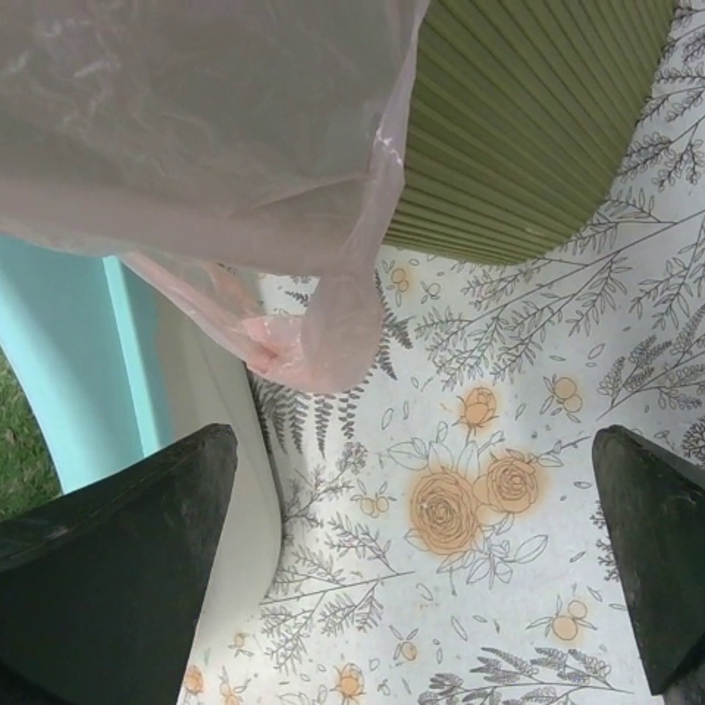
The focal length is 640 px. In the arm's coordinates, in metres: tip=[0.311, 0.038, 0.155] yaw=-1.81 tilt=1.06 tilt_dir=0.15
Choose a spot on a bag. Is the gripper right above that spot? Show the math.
Bag: pixel (171, 132)
Spot straight below the gripper: (612, 419)
Gap right in the image ≈ 0.009 m, after correcting for the viewing angle (in raw pixels, the point is left of the landing spot)
Gap up in the image ≈ 0.046 m
Image right, in the arm's axes = (cos(yaw), sin(yaw)) = (cos(-1.81), sin(-1.81)) = (-0.237, -0.972)
Image up, in the arm's axes = (-sin(yaw), cos(yaw)) = (0.972, -0.237)
Move = gap right * image right + gap up * image up = 0.009 * (-0.237, -0.972) + 0.046 * (0.972, -0.237) = (0.043, -0.020) m
Target = tip + move = (0.311, 0.038) + (0.043, -0.020) = (0.354, 0.018) m
Distance to move = sqrt(0.043^2 + (-0.020)^2) = 0.047 m
Lined up (within 0.02 m)? 0.047 >= 0.02, so no
